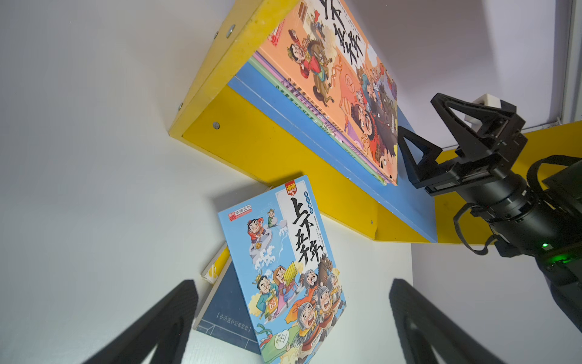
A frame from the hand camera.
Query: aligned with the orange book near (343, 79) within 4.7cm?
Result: No
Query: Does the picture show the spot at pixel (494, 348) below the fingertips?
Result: Yes
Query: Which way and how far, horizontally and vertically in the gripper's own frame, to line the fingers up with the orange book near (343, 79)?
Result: 5.4cm right, then 7.6cm up
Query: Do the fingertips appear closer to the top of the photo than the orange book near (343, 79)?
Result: No
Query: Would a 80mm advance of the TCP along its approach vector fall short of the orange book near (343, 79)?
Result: Yes
